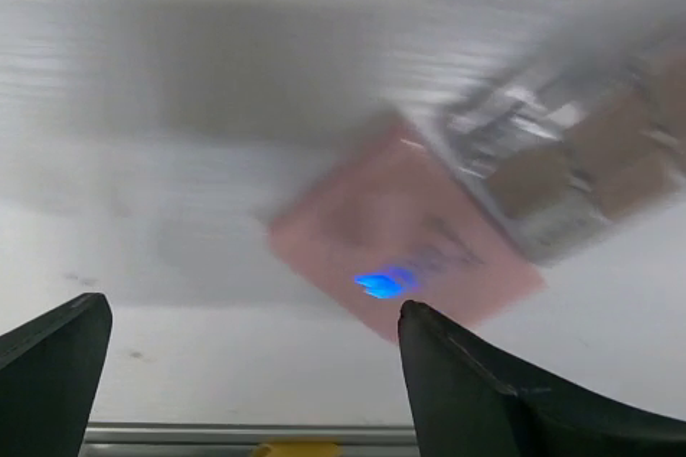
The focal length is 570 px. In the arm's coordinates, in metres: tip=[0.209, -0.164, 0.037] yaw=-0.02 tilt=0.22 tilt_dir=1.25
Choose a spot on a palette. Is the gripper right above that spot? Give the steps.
Palette: at (404, 248)
Where the gripper would land: (248, 242)
Offset right in the image ≈ 0.045 m
Offset up in the image ≈ 0.003 m
Image right, in the arm's axes = (cos(yaw), sin(yaw)) = (cos(-0.02), sin(-0.02)) = (1.000, -0.020)
Image up, in the arm's axes = (-sin(yaw), cos(yaw)) = (0.020, 1.000)
Move = offset right × image right + offset up × image up = 0.045 × (1.000, -0.020) + 0.003 × (0.020, 1.000) = (0.045, 0.002) m
Goal = tip + move = (0.209, -0.164) + (0.045, 0.002) = (0.254, -0.162) m
Distance to move = √(0.045² + 0.002²) = 0.045 m
Lined up (within 0.02 m)? 0.045 ≥ 0.02, so no
